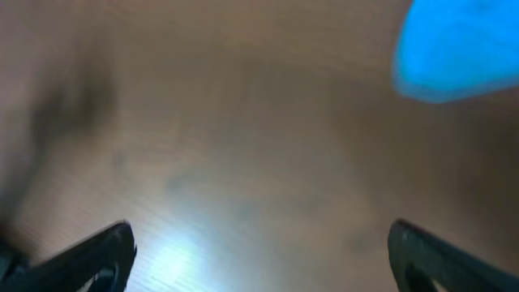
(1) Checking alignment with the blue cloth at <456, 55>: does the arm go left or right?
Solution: Right
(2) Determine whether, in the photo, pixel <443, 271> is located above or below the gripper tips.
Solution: Below
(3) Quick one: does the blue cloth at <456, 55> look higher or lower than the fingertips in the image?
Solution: Higher
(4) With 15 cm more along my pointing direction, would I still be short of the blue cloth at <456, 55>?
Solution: Yes
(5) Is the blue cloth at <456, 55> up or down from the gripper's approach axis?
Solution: Up
